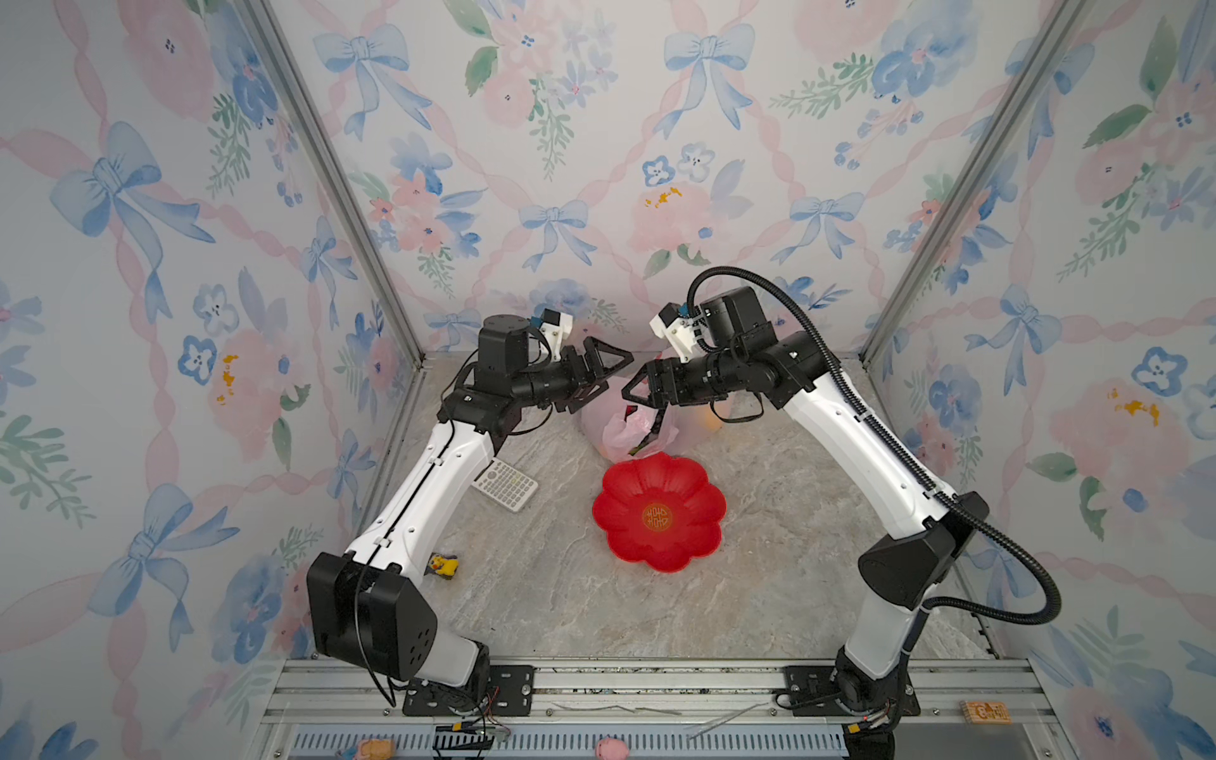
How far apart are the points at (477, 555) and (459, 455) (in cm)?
46.3
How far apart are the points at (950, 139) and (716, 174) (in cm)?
42.7
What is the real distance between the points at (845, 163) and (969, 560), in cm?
81.2
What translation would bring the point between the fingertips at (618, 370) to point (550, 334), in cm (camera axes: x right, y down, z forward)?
-10.2, -5.2, -2.8
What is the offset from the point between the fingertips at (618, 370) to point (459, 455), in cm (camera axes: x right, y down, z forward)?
-17.4, 10.9, -22.7
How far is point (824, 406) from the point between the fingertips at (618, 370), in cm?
32.8
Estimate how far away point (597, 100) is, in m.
0.84
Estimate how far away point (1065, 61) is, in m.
0.74
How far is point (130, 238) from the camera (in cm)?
51.4
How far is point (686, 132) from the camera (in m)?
0.88
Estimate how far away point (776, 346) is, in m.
0.54
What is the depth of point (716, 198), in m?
0.97
